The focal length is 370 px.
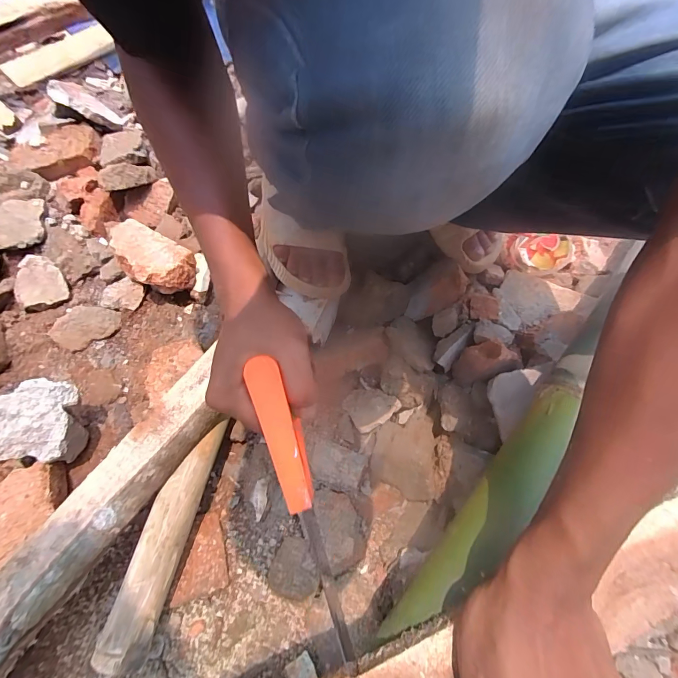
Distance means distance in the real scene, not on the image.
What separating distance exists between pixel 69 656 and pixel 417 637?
0.375m

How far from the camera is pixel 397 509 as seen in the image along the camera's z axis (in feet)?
1.581

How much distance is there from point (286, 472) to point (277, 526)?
265mm

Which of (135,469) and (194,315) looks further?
(194,315)

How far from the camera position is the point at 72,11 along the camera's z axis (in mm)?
691

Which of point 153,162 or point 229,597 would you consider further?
point 153,162

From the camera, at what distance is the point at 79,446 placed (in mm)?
454

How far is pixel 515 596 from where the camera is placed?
23.2cm

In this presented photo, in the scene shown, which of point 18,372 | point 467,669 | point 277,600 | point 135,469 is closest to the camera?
point 467,669

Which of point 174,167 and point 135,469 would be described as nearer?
point 174,167

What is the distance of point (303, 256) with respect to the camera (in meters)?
0.499

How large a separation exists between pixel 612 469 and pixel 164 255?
21.65 inches

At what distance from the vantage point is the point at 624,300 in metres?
0.221

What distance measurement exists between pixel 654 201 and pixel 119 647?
57.2 cm

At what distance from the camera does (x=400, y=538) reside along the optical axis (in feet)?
1.473

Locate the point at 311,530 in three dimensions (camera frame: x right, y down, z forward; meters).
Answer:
(-0.033, 0.225, 0.435)

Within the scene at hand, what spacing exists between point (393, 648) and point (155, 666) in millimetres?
282

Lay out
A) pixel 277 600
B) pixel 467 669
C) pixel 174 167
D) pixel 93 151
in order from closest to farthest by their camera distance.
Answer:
pixel 467 669 < pixel 174 167 < pixel 277 600 < pixel 93 151

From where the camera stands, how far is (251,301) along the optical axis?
0.904ft

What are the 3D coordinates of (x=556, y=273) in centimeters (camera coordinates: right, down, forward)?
(34.5, -10.5, 59.0)

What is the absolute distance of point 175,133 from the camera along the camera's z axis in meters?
0.285

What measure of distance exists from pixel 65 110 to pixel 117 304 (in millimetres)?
430

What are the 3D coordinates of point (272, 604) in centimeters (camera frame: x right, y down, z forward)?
(-7.4, 29.5, 41.1)
